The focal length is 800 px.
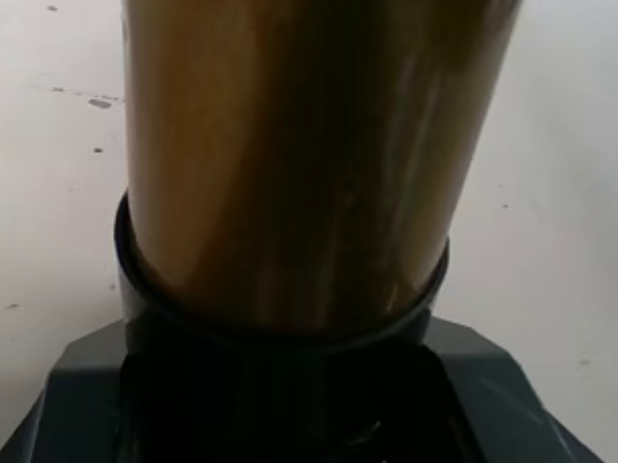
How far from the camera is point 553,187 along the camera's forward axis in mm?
151

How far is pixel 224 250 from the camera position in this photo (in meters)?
0.06

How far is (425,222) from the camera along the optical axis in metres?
0.07

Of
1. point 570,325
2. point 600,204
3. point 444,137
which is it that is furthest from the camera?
point 600,204

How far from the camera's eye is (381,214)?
2.48 inches

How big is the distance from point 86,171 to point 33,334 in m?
0.04

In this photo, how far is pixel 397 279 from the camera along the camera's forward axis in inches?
2.71

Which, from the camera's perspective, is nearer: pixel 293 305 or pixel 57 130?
pixel 293 305

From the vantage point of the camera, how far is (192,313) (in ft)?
0.23

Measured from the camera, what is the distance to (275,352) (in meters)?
0.07

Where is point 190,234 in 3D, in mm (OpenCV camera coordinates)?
(-10, 0, 65)

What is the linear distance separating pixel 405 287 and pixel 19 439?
0.04m

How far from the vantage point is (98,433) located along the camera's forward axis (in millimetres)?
65

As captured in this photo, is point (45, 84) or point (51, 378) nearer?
point (51, 378)

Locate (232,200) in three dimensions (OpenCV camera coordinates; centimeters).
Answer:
(-0.6, -0.2, 6.1)

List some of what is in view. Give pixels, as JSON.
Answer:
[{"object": "pump", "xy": [338, 37]}]

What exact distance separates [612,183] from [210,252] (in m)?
0.11
